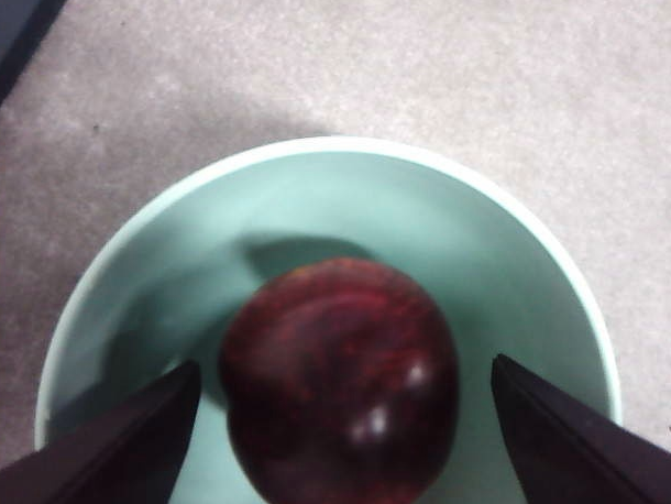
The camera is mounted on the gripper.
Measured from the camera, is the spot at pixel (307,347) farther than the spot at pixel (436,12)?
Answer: No
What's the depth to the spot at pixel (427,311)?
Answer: Approx. 115 mm
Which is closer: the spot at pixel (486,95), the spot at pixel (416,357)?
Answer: The spot at pixel (416,357)
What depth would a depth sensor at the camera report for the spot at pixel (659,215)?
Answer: Approx. 178 mm
